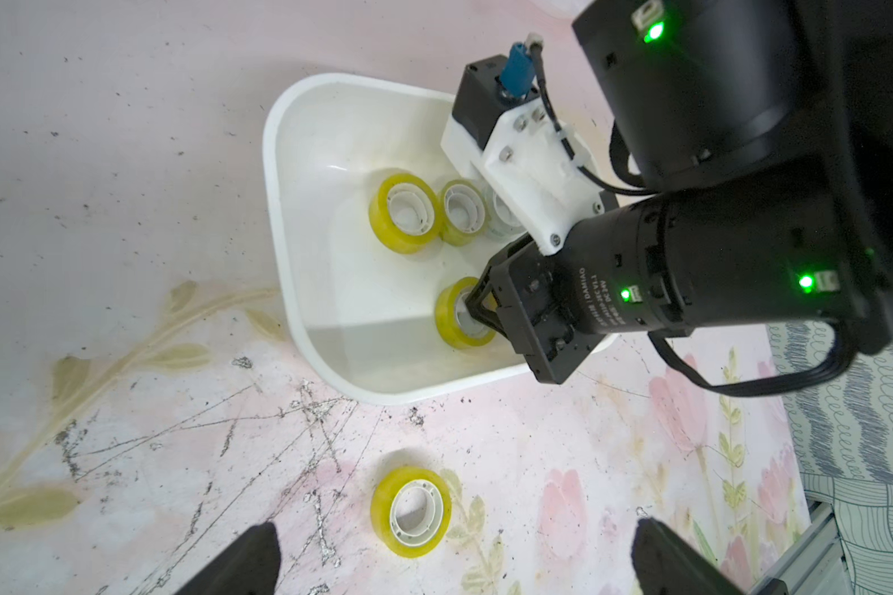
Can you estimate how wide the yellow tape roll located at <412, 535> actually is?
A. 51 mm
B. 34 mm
A. 51 mm
